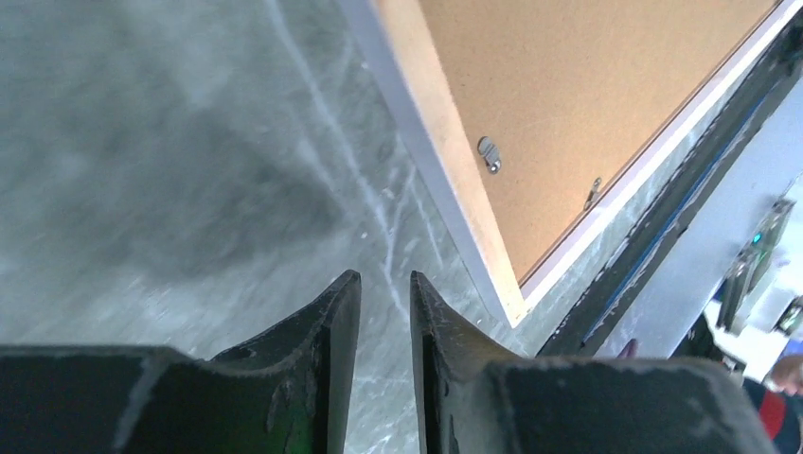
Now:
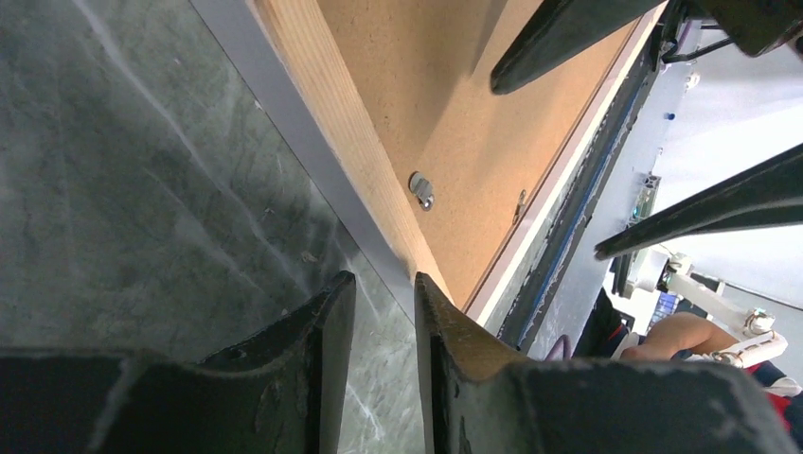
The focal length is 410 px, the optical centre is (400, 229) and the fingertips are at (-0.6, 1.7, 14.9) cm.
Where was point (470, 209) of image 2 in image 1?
[537, 183]
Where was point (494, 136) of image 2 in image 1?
[569, 118]
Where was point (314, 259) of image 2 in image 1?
[393, 197]
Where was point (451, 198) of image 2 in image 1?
[518, 167]
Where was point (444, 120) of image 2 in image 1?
[517, 95]
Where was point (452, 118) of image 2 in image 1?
[524, 95]
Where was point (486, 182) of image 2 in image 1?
[556, 160]
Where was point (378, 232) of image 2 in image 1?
[446, 180]
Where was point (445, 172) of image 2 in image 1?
[514, 142]
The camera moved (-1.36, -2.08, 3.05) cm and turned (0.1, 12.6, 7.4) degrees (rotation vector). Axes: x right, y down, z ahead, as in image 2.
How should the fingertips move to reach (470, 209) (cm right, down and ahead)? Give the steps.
Same point in image 1: (537, 183)
Lens distortion: small
With the camera's turn undone = (537, 183) rotated by (-0.1, -12.6, -7.4) degrees = (436, 175)
Shift in x = 436 - 470 = -34 px
Pixels from centre = 436 - 400 = 36 px
Depth = (focal length * move right - pixels from centre * move ahead) / shift = (410 * (-1.36) - 36 * 3.05) / (-34) = (-557.6 - 109.8) / (-34) = -667.4 / (-34) = 19.6 cm
Right of the camera = (x - centre x) * depth / focal length = (470 - 400) * 19.6 / 410 = 3.3 cm
Down from the camera = (y - centre y) * depth / focal length = (209 - 229) * 19.6 / 410 = -1.0 cm
From the fingertips = (right, down, depth) - fingertips = (3.3, -1.0, 19.6) - (-0.6, 1.7, 14.9) = (3.9, -2.7, 4.7) cm
Would the fingertips close on that exact spot? no
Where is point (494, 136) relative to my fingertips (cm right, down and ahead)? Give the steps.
Same point in image 1: (569, 118)
Lens distortion: small
With the camera's turn undone = (569, 118) rotated by (-0.1, -12.6, -7.4) degrees = (457, 111)
Shift in x = 457 - 494 = -37 px
Pixels from centre = 457 - 400 = 57 px
Depth = (focal length * move right - pixels from centre * move ahead) / shift = (410 * (-1.36) - 57 * 3.05) / (-37) = (-557.6 - 173.85) / (-37) = -731.45 / (-37) = 19.8 cm
Right of the camera = (x - centre x) * depth / focal length = (494 - 400) * 19.8 / 410 = 4.5 cm
Down from the camera = (y - centre y) * depth / focal length = (136 - 229) * 19.8 / 410 = -4.5 cm
From the fingertips = (right, down, depth) - fingertips = (4.5, -4.5, 19.8) - (-0.6, 1.7, 14.9) = (5.1, -6.2, 4.9) cm
Would the fingertips close on that exact spot? no
